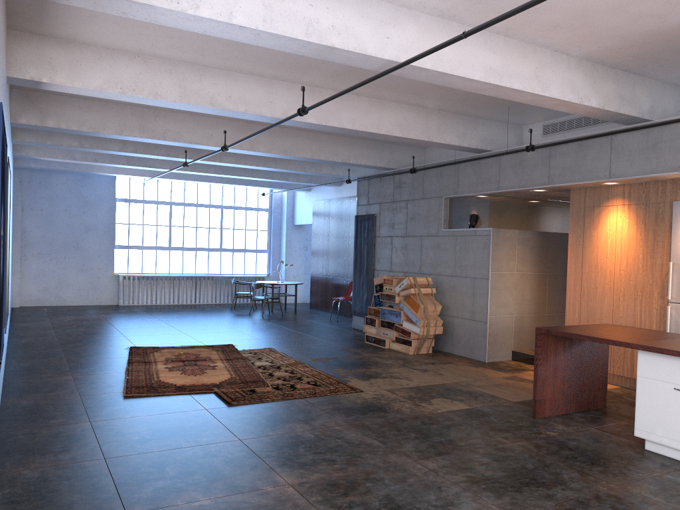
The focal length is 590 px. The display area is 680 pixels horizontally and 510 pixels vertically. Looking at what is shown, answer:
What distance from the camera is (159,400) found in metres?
6.46

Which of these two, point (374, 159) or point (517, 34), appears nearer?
point (517, 34)

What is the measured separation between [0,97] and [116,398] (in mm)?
3349

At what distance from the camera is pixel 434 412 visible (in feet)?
20.8

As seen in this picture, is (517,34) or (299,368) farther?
(299,368)

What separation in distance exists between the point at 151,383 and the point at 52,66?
3.79 metres

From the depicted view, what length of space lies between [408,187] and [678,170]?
17.8 ft

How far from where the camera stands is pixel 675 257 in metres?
7.17

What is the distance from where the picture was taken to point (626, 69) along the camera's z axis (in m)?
6.99

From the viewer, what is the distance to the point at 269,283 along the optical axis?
51.8 feet

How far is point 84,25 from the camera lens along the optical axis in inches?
242

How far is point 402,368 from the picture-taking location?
8.69 m

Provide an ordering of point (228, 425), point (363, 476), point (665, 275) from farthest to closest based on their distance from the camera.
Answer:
1. point (665, 275)
2. point (228, 425)
3. point (363, 476)

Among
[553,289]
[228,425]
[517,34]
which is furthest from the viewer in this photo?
[553,289]

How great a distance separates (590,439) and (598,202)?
12.6 ft

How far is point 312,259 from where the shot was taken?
57.0ft

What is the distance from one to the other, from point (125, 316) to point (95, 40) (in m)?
8.64

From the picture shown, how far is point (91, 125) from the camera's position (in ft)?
30.7

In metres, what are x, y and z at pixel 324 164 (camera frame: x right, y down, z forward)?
(-0.93, -2.37, 13.46)

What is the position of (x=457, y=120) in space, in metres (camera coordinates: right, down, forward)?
(1.48, -2.37, 9.47)

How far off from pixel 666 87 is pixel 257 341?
7.60 meters

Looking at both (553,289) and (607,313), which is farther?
(553,289)

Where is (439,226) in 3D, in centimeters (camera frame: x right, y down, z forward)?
(133, -73, 1048)
